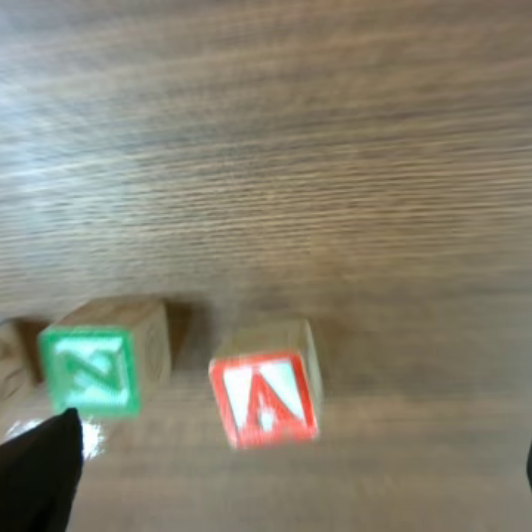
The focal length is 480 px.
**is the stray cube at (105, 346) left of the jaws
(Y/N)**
Y

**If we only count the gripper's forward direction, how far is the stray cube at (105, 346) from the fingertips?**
Roughly 5.2 centimeters.

